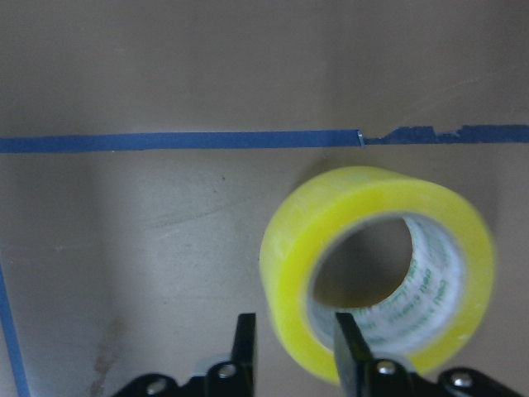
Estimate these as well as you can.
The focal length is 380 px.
Measured from the fingertips, the tape at (x=425, y=322) is 9.0 centimeters away.
